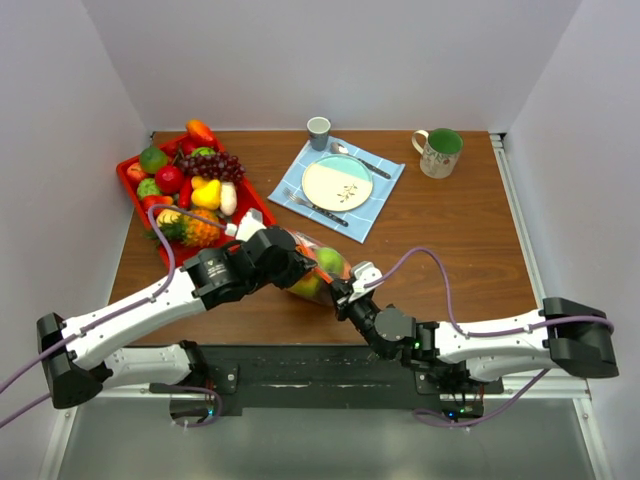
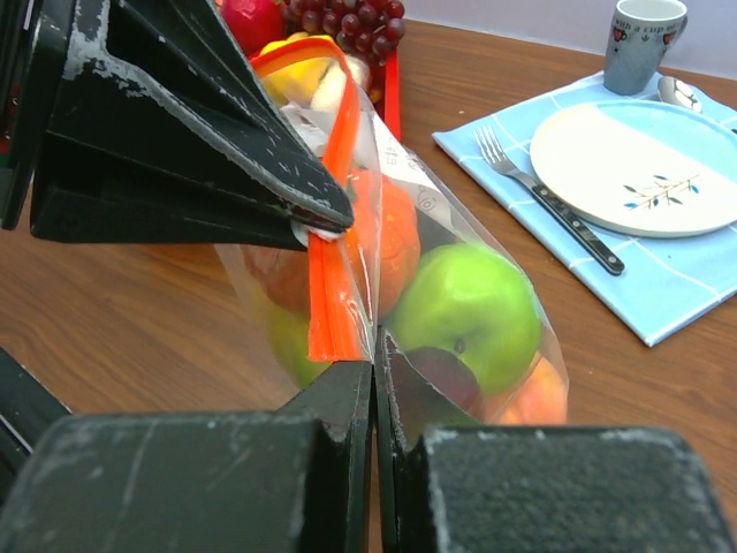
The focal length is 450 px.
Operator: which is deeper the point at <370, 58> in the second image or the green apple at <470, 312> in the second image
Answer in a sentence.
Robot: Of the point at <370, 58> in the second image and the green apple at <470, 312> in the second image, the more distant from the viewpoint is the point at <370, 58> in the second image.
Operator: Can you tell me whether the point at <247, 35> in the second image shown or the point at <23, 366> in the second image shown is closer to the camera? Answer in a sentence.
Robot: In the depth comparison of the point at <247, 35> in the second image shown and the point at <23, 366> in the second image shown, the closer one is the point at <23, 366> in the second image shown.
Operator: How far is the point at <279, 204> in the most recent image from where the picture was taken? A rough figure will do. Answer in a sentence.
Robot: The range from the camera to the point at <279, 204> in the most recent image is 5 in.
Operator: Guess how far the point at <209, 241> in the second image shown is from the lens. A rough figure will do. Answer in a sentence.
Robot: The depth at the point at <209, 241> in the second image shown is 5 in.
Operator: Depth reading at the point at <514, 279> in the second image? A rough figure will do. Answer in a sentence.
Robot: The estimated depth of the point at <514, 279> in the second image from the camera is 8 in.
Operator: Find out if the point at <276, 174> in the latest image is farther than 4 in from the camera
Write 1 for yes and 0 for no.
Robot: 1
